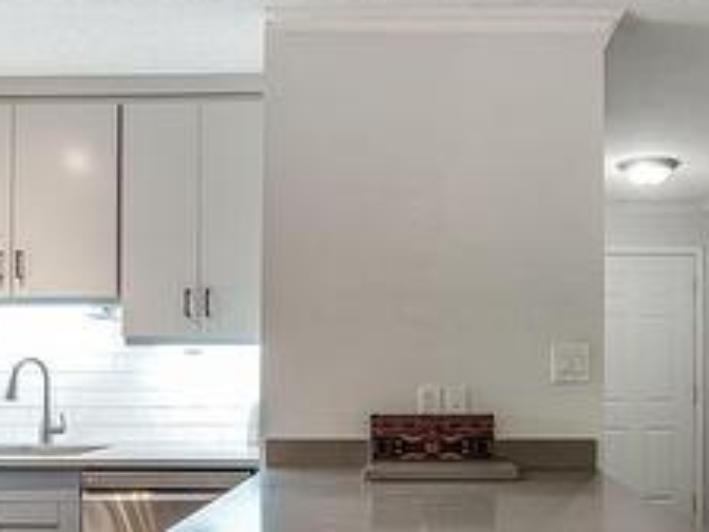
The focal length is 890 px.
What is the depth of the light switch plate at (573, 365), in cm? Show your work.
Endpoints: (570, 340), (570, 385)
Actual span ≈ 14.2 cm
Span in the image = 385 - 340 = 45 px
Distance = focal length · actual span / span in the image = 890 · 14.2 / 45 = 280.8 cm
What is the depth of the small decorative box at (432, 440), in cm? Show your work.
Endpoints: (368, 437), (495, 436)
Actual span ≈ 37.0 cm
Span in the image = √((495 - 368)² + (437 - 436)²) = 127 px
Distance = focal length · actual span / span in the image = 890 · 37.0 / 127 = 259.3 cm
